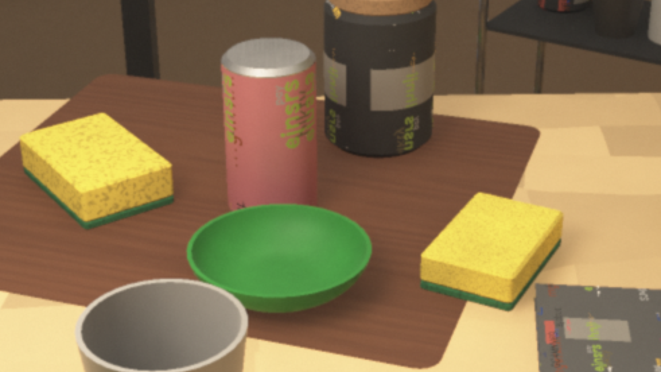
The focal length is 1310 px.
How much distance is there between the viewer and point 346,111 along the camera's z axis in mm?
1029

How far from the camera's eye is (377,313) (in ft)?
2.773

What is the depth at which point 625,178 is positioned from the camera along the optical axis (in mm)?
1012

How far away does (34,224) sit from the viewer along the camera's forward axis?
3.123ft

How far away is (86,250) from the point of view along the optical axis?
3.013ft

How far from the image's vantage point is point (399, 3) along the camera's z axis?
0.985 meters

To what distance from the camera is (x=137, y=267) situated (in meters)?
0.897

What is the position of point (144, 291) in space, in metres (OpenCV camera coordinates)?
(-0.096, 0.055, 0.676)

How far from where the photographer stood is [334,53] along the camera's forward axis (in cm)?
101.7
